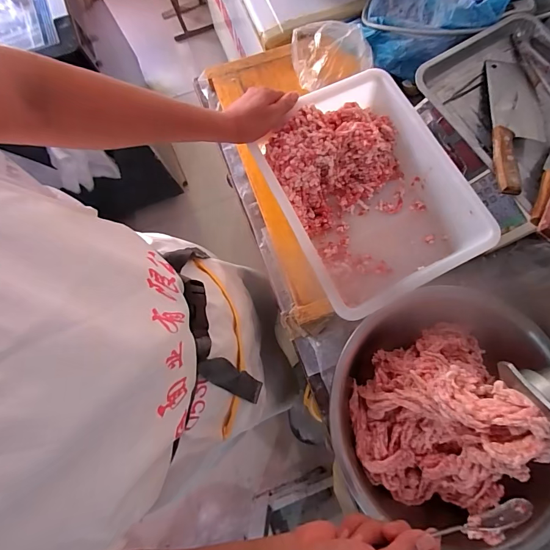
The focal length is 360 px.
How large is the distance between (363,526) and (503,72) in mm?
776

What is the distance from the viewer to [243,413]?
1.776ft

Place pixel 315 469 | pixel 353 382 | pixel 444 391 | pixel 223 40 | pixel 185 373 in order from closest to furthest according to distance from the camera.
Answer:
pixel 185 373, pixel 444 391, pixel 353 382, pixel 315 469, pixel 223 40

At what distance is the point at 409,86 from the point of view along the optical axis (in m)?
0.719

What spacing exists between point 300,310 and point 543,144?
526 millimetres

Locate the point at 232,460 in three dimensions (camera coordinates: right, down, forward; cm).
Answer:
(-15.1, 71.0, 147.6)

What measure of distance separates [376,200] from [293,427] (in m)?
0.773

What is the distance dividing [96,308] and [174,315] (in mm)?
91

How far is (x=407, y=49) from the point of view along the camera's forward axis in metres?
0.673

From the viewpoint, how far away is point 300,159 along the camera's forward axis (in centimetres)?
57.2

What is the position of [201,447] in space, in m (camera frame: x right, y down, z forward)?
(-0.083, 0.199, 0.448)

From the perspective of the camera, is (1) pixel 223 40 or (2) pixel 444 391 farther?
(1) pixel 223 40

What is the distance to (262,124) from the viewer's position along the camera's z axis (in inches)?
21.70

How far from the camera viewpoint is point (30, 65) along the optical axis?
0.361 meters

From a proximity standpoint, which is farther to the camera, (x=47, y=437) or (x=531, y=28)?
(x=531, y=28)

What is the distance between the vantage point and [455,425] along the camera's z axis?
1.578 ft

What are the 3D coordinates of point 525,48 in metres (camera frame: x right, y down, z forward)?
(0.482, -0.435, 0.613)

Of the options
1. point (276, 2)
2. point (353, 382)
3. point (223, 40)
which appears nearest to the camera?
point (353, 382)

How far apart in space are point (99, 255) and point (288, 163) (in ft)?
1.157

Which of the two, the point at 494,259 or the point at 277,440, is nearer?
the point at 494,259

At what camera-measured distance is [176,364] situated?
1.114 feet

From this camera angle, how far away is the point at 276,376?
780 millimetres

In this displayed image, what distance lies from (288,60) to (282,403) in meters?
0.743
